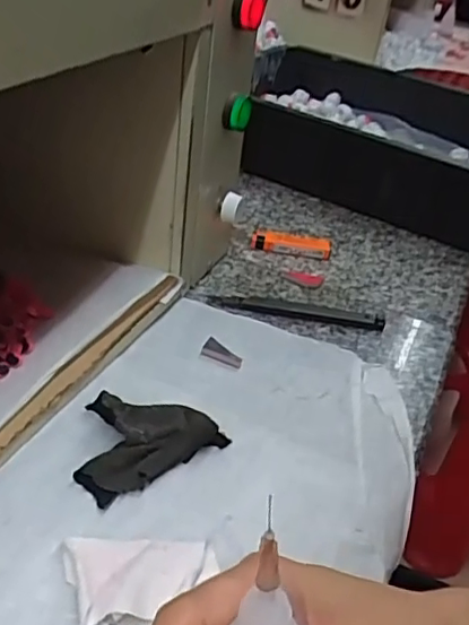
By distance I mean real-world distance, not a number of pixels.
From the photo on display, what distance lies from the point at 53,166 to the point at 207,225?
19.5cm

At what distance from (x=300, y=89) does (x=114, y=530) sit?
86.4 centimetres

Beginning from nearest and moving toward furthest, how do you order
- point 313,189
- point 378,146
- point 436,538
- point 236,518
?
1. point 236,518
2. point 378,146
3. point 313,189
4. point 436,538

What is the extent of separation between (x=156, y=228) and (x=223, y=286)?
0.100 m

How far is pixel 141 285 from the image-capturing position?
1.698 feet

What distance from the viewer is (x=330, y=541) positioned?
373 millimetres

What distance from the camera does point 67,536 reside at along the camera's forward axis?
346 mm

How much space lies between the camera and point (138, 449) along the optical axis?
1.279ft

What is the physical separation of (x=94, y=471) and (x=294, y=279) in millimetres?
325

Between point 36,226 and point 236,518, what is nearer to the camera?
point 236,518

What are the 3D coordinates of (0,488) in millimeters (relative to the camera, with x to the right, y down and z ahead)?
(-134, 101, 365)

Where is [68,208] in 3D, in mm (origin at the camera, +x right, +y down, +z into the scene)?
(-131, -81, 518)

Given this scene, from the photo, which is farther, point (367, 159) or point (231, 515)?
point (367, 159)

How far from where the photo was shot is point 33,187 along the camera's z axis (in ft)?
1.652

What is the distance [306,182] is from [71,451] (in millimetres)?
517

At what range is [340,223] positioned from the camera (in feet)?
2.585

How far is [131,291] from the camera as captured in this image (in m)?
0.511

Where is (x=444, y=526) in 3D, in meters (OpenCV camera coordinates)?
(0.423, 0.429, 1.301)

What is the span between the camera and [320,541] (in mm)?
372

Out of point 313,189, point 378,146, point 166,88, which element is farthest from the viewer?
point 313,189

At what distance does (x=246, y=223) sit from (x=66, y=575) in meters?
0.493

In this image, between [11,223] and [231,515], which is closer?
[231,515]

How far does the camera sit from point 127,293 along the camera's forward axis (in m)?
0.509
